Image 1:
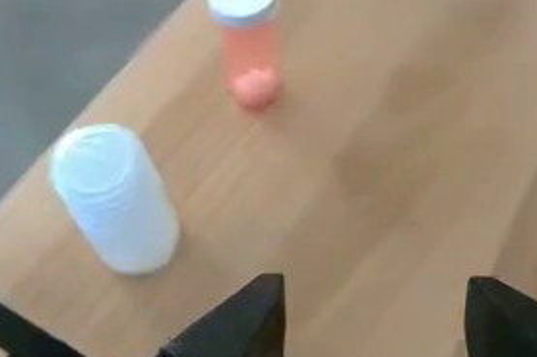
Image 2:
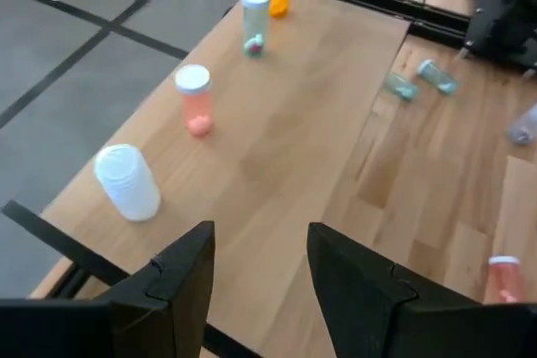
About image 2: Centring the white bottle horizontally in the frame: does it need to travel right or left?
right
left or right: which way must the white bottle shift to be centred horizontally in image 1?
right
